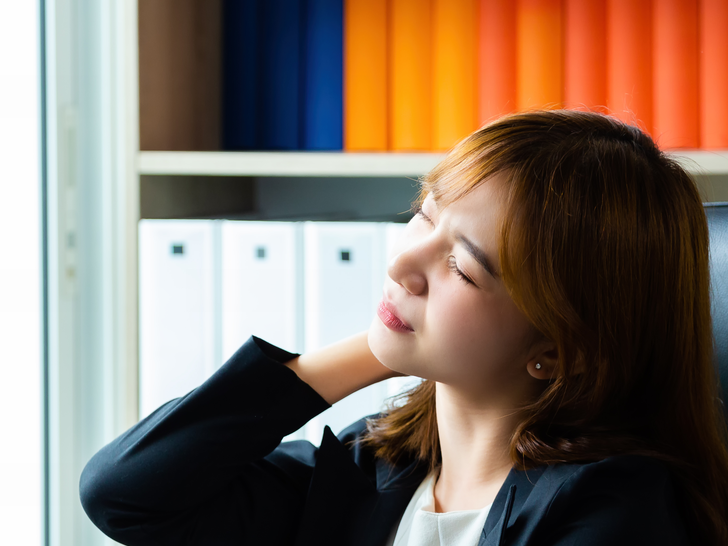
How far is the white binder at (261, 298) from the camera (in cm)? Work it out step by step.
Edge pixels: (227, 221), (227, 358)
Real span ≈ 12.3 cm
Apparent span = 358 − 221 = 137 px
Focal length ≈ 4050 px
Depth = focal length × real span ÷ apparent span = 4050 × 12.3 ÷ 137 = 363.6 cm
